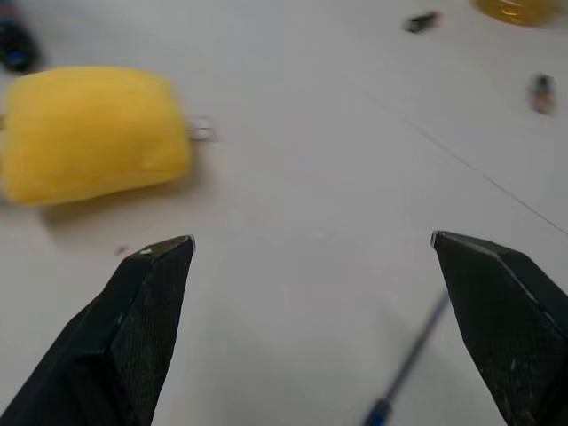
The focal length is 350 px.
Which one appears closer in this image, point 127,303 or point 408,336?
point 127,303

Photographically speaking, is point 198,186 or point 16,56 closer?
point 198,186

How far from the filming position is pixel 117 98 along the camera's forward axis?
0.593ft

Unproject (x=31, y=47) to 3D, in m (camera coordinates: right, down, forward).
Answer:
(-0.187, -0.125, 0.257)

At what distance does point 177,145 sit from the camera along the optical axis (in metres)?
0.189

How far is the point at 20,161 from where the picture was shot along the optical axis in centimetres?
16.3

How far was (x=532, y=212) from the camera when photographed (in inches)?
9.00

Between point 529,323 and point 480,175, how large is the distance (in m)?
0.213

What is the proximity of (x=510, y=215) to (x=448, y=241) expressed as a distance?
16.6 cm

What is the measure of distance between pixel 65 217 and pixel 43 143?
0.041 meters

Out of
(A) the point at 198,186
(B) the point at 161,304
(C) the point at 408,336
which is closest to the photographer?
(B) the point at 161,304

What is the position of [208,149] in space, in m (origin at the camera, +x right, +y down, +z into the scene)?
(-0.048, -0.042, 0.230)

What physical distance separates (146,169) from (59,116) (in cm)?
4.8

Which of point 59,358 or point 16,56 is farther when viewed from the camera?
point 16,56

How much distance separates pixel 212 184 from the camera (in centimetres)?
21.2

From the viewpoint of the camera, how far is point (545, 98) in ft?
1.027

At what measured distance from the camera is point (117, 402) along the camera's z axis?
60mm

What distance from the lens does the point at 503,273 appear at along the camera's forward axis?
71 mm

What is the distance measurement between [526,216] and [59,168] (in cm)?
27.8

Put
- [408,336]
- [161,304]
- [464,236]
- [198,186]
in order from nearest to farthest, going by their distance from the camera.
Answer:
[161,304]
[464,236]
[408,336]
[198,186]

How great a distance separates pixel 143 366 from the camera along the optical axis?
0.067m

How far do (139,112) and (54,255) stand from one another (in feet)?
0.277

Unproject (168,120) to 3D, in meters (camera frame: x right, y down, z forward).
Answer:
(-0.062, -0.051, 0.190)
